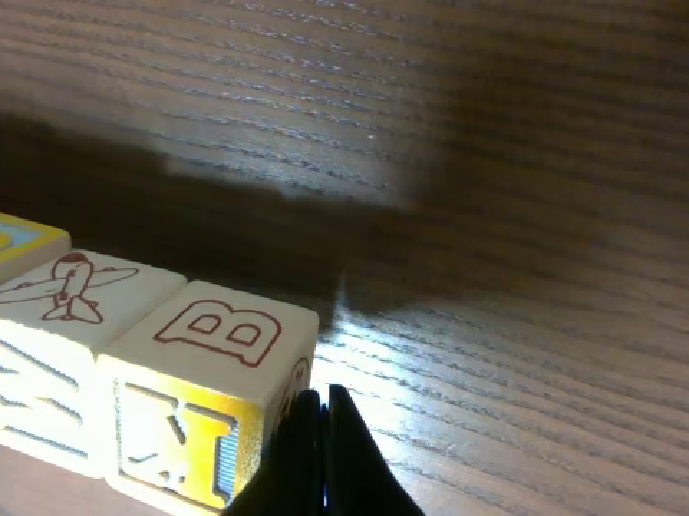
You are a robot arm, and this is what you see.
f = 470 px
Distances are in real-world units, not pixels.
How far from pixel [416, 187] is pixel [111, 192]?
8cm

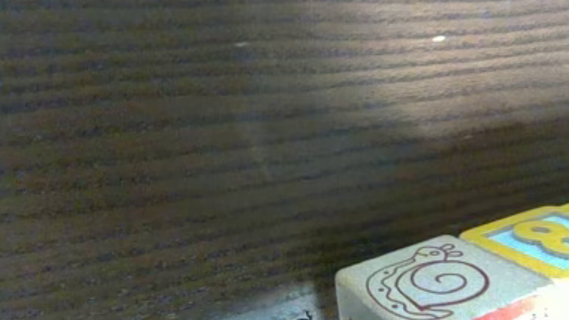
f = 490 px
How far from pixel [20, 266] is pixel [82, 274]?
1cm

